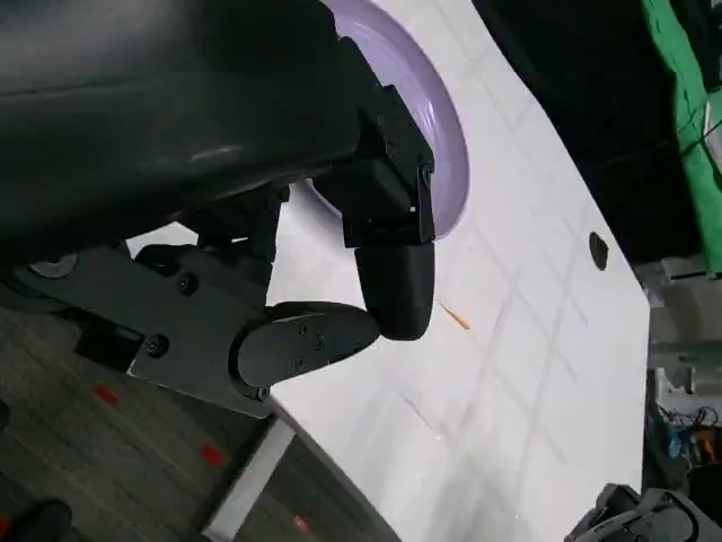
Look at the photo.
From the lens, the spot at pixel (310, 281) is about 28.9 cm away.
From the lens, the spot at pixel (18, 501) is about 73.9 cm away.
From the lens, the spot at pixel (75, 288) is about 6.4 cm away.
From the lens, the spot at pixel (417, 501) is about 31.6 cm away.
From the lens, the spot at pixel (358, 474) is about 28.7 cm away.
